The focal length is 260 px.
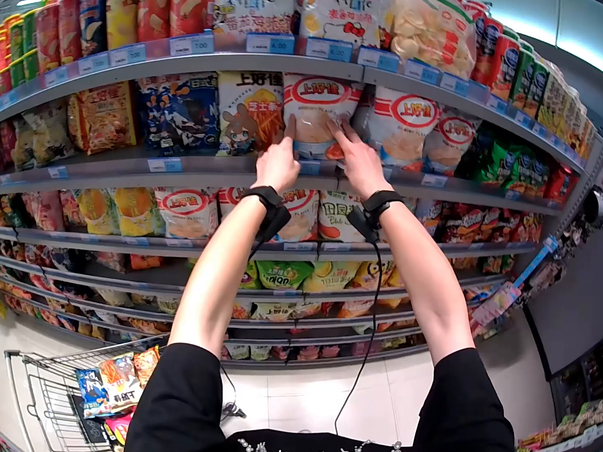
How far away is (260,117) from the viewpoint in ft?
1.65

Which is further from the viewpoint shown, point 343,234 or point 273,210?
point 343,234

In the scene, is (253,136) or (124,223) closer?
(253,136)

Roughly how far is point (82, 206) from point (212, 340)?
591 millimetres

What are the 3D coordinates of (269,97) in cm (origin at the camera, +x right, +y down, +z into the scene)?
(-6.4, -27.2, 49.3)

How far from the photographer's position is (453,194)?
685mm

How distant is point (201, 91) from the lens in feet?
1.53

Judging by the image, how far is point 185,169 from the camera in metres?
0.50

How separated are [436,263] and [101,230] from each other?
80.5cm

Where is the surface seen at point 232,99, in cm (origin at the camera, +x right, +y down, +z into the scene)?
(-14.4, -27.0, 48.5)

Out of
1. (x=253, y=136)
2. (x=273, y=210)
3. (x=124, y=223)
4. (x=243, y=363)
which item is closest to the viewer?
(x=273, y=210)

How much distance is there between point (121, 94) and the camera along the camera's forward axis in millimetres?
453

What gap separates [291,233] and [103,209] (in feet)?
1.74

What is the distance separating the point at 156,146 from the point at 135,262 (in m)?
0.47

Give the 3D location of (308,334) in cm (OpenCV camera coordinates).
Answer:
(4.0, 54.3, 120.6)

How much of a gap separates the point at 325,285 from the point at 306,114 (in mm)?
543

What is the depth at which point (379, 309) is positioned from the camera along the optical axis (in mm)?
1220

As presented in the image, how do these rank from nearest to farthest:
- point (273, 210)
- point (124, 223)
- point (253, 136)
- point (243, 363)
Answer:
1. point (273, 210)
2. point (253, 136)
3. point (124, 223)
4. point (243, 363)

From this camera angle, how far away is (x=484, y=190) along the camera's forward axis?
65.6 cm

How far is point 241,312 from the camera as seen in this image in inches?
38.10

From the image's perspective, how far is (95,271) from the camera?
0.78 meters

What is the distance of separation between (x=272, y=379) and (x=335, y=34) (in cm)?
161.2

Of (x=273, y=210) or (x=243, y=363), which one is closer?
(x=273, y=210)
